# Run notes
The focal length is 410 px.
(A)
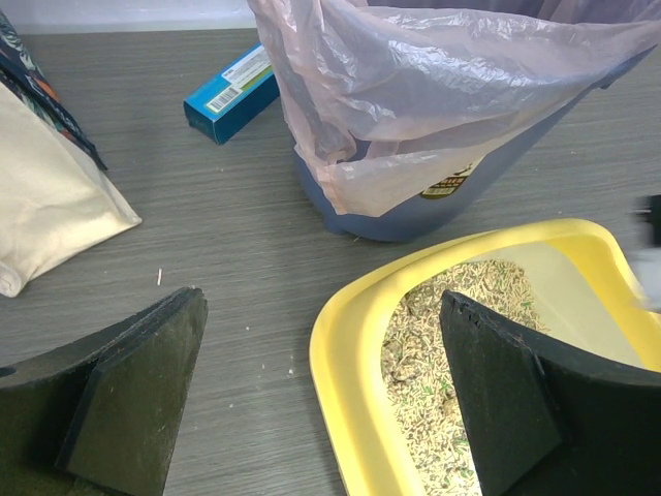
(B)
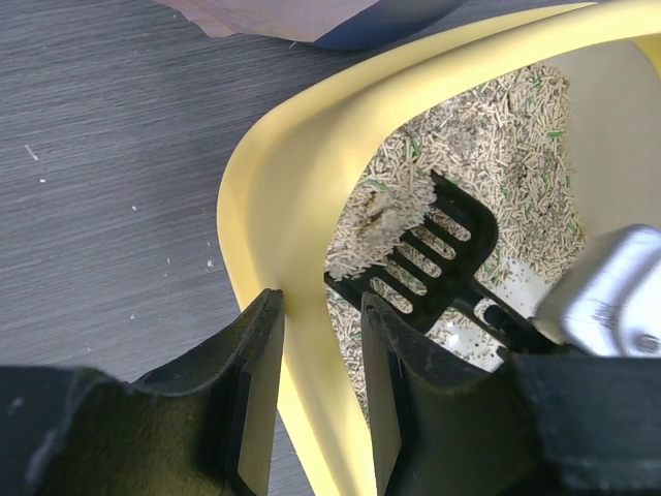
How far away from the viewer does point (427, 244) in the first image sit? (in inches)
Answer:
18.2 inches
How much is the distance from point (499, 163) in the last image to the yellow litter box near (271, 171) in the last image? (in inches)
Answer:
7.2 inches
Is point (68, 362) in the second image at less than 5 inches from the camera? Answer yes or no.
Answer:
no
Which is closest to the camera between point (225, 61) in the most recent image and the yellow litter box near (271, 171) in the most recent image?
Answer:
the yellow litter box near (271, 171) in the most recent image
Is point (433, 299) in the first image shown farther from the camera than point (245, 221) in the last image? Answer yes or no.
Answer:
yes
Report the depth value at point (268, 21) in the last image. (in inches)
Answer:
3.7 inches
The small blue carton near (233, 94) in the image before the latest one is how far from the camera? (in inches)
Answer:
18.1 inches
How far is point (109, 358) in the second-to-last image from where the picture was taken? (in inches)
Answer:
3.3 inches
